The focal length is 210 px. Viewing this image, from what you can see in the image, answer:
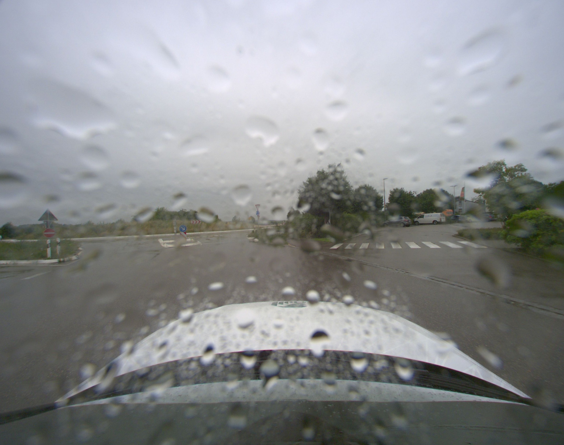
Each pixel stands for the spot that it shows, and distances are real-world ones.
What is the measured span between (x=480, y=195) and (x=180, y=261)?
17.0 meters

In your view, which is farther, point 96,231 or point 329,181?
point 96,231

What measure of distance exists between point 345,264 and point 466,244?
7.05 m

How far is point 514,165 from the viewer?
1153cm

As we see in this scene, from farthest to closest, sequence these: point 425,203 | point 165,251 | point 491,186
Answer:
point 425,203 → point 165,251 → point 491,186

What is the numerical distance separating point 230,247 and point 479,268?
13116mm

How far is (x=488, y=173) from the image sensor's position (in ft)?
39.2

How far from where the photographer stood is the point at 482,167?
1225 centimetres

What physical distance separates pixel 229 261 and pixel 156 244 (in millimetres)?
11144

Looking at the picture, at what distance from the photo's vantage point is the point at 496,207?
1202cm

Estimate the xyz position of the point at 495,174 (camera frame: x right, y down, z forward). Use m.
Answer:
(11.90, -2.63, 12.00)

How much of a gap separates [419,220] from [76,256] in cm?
4479

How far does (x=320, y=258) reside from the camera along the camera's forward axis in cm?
872

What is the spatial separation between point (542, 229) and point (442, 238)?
6.04m

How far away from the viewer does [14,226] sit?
65.8 m

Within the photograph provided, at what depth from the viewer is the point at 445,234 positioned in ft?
48.0

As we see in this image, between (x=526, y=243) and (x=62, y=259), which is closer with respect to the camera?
(x=526, y=243)

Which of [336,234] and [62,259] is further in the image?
[336,234]

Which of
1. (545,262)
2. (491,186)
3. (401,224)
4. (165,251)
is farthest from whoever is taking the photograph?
(401,224)

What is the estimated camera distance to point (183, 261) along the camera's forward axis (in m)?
9.48

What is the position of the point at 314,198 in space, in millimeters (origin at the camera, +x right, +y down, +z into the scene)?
(2442, -1855, 17807)

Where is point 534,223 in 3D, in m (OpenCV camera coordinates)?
(8.17, 0.08, 6.93)

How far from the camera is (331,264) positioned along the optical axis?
7.60 m
